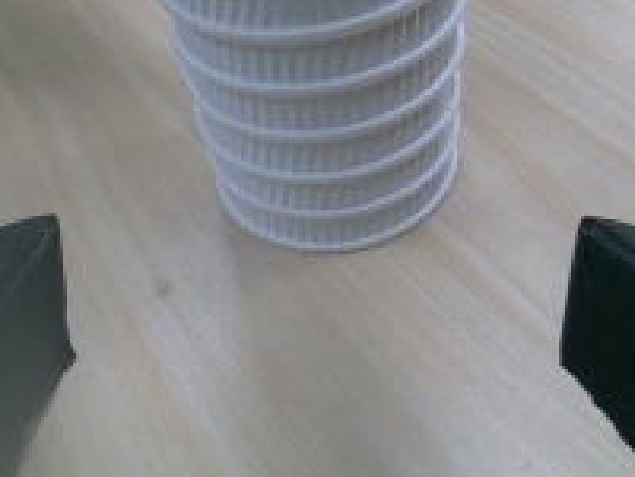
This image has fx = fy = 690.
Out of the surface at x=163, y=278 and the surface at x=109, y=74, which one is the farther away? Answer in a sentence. As for the surface at x=163, y=278 and the surface at x=109, y=74, the farther away is the surface at x=109, y=74.
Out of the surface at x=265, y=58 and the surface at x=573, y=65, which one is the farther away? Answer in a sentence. As for the surface at x=265, y=58 and the surface at x=573, y=65, the farther away is the surface at x=573, y=65.
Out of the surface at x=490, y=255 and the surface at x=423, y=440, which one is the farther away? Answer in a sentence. As for the surface at x=490, y=255 and the surface at x=423, y=440, the farther away is the surface at x=490, y=255.
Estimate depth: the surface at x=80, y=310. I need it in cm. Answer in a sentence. The camera is separated from the surface at x=80, y=310 by 20.0 centimetres.
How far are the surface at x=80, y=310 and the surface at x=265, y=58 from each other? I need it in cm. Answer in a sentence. The estimated distance from the surface at x=265, y=58 to the surface at x=80, y=310 is 9.6 centimetres.
